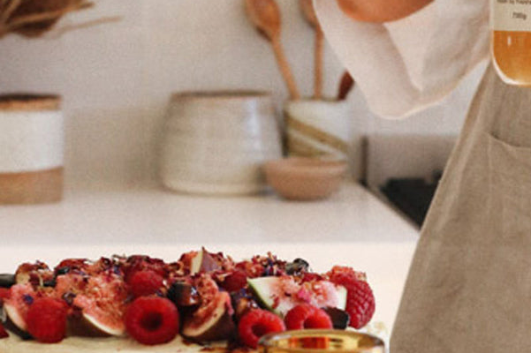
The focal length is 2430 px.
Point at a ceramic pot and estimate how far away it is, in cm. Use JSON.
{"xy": [218, 141], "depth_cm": 250.6}
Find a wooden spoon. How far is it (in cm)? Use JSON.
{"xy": [316, 36], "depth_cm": 264.1}
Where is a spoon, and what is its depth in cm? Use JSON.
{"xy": [269, 29], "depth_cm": 261.6}
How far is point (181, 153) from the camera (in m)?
2.52
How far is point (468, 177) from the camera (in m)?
1.67
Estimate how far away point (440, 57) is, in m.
1.72
